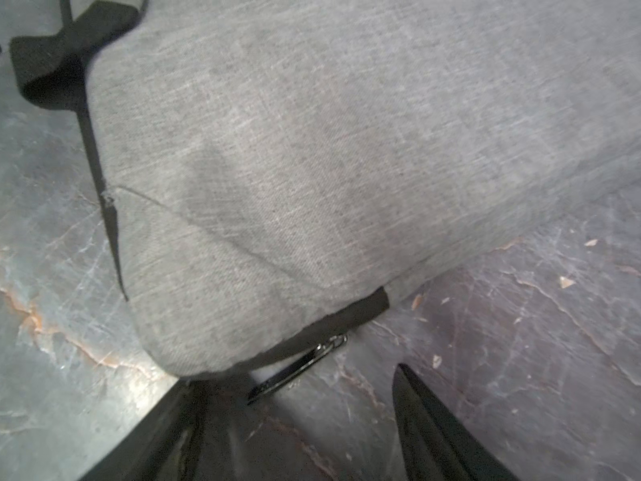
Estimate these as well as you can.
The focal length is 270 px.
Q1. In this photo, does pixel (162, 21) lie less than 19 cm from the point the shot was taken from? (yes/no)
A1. Yes.

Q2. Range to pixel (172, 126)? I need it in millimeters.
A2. 96 mm.

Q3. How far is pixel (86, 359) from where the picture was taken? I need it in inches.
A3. 3.9 in.

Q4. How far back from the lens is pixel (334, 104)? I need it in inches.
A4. 4.1 in.

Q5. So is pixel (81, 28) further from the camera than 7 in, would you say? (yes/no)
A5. No.

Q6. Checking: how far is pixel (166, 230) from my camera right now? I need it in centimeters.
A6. 8.5 cm.

